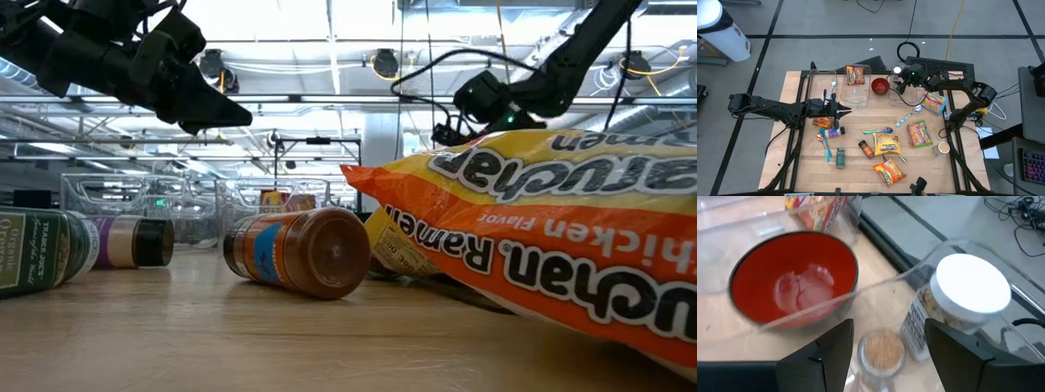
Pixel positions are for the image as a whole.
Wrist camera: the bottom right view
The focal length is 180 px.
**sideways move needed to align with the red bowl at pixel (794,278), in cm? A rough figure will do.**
left by 10 cm

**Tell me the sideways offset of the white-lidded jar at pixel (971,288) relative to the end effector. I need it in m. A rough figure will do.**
right by 0.05 m

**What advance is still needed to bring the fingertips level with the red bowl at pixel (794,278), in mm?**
94 mm

